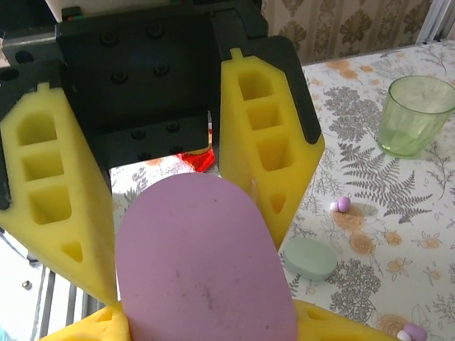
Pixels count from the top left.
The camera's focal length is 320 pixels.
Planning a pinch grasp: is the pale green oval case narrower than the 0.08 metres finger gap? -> Yes.
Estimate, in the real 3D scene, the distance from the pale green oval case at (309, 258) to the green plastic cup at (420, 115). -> 0.227 metres.
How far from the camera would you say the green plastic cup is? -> 0.394 metres.
